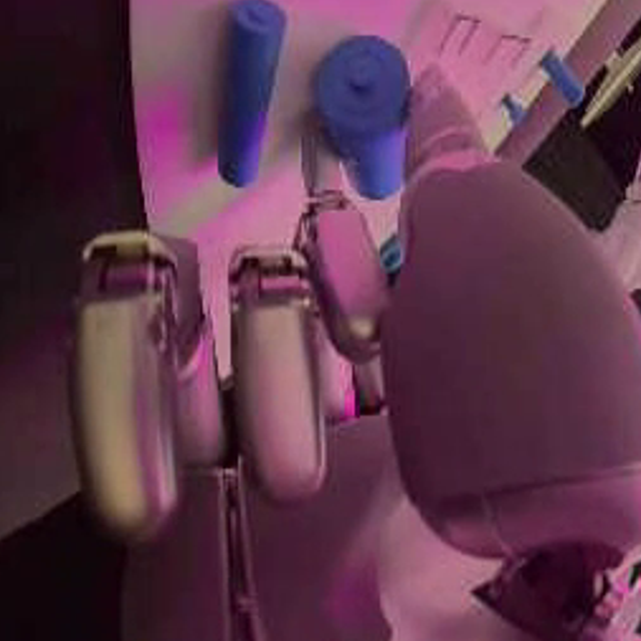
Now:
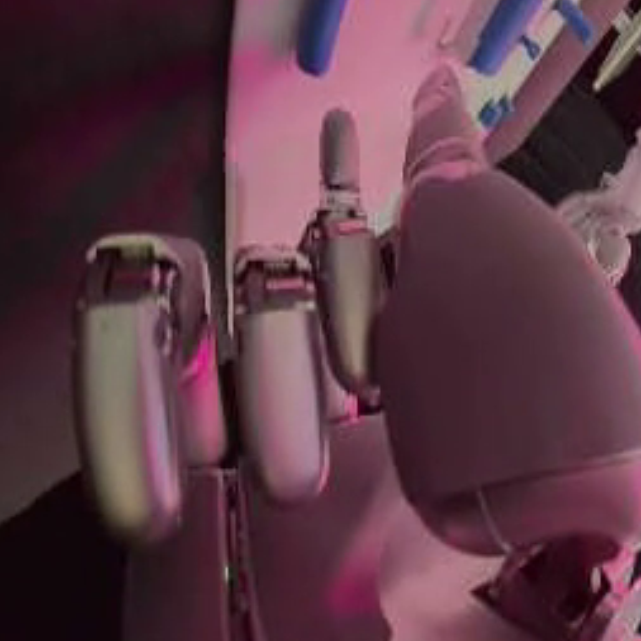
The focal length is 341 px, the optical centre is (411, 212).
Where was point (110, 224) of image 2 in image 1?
[37, 329]
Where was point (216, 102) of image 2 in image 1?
[134, 211]
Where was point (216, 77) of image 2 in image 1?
[129, 187]
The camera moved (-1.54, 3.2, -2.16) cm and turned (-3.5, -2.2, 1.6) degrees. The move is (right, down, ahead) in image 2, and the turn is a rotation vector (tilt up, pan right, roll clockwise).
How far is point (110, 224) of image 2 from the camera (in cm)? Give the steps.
Same point in image 1: (37, 329)
Lens distortion: too large to triangulate
Depth ≈ 11.3 cm
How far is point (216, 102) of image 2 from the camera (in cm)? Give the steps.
Same point in image 1: (134, 211)
Lens distortion: too large to triangulate
Depth ≈ 12.3 cm
